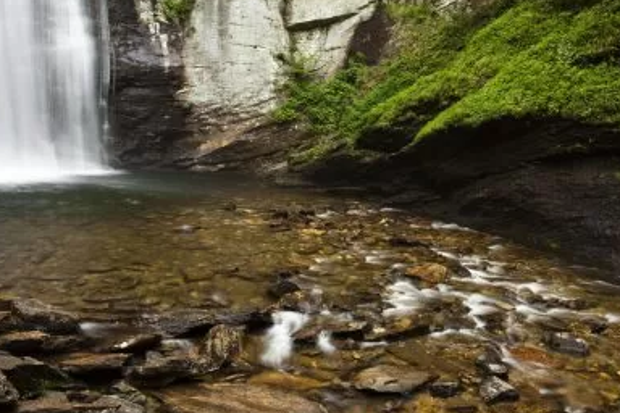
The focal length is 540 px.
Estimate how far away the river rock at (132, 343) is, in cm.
347.8
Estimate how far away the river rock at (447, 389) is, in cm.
316.7
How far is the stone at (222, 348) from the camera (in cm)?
358.8
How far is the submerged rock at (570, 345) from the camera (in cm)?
384.6
